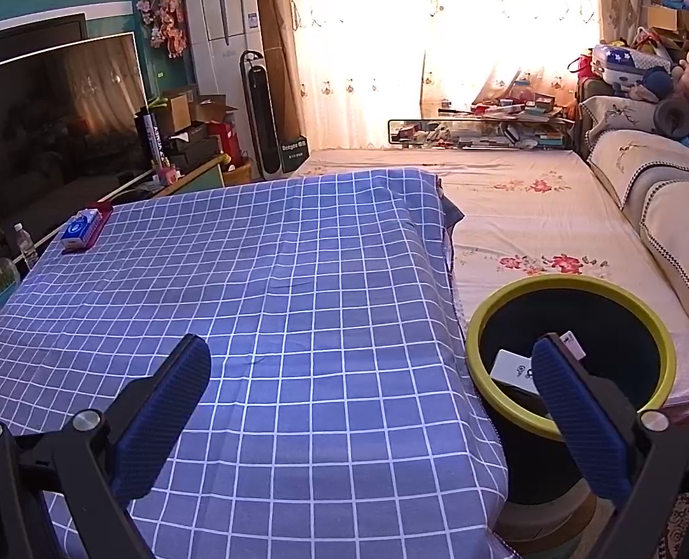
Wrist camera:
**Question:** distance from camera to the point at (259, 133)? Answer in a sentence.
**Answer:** The point at (259, 133) has a depth from the camera of 243.3 cm.

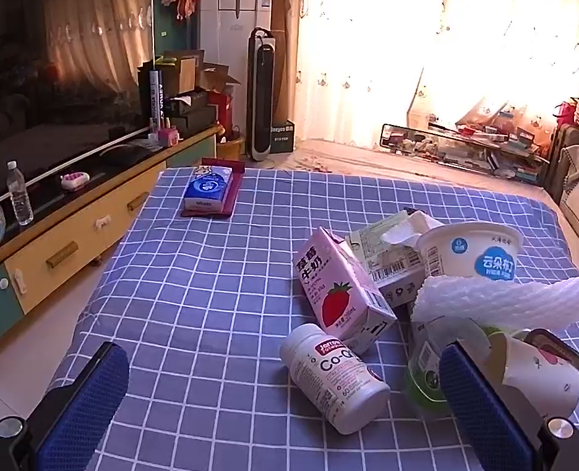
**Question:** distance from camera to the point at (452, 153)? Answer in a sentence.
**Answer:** The point at (452, 153) has a depth from the camera of 244.5 cm.

